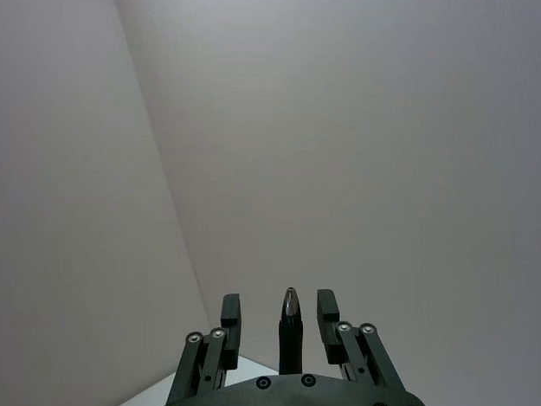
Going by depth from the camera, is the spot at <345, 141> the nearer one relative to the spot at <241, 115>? yep
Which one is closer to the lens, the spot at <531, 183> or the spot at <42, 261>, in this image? The spot at <531, 183> sits closer.
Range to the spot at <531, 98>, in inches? Its depth is about 10.8 in.
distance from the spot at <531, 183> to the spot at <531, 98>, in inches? Roughly 2.8 in in a straight line.
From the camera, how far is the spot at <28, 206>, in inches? I'd say 25.5 in.
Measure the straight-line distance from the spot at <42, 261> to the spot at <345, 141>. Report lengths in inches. About 24.1 in.
